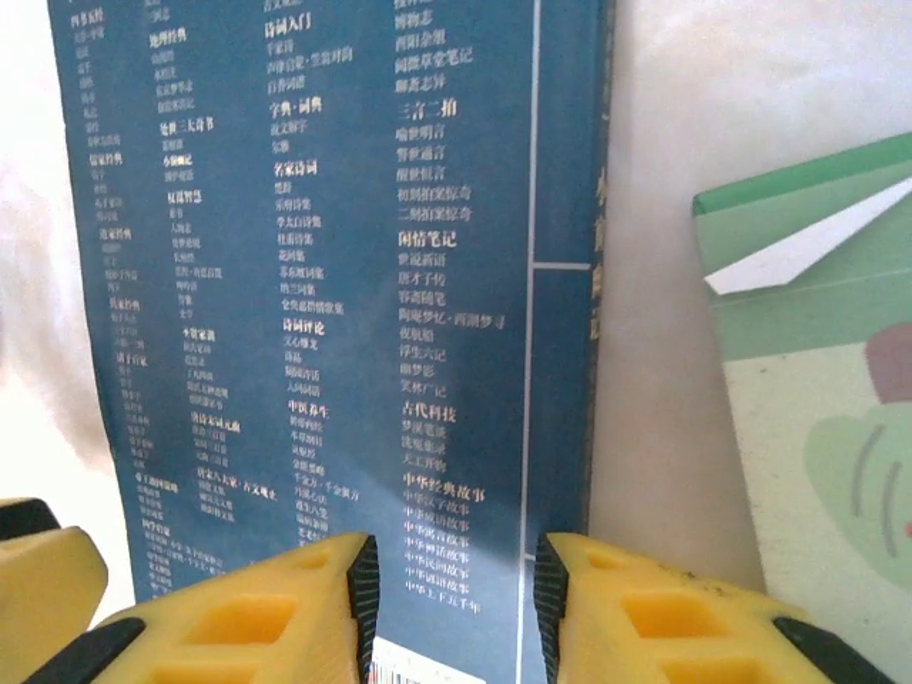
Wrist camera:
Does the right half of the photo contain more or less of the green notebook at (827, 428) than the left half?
more
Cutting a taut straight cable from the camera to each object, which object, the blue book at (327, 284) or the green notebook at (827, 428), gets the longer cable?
the blue book
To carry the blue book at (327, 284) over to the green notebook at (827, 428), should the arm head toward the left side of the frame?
no
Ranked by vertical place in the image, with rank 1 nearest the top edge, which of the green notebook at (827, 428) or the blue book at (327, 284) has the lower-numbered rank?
the blue book
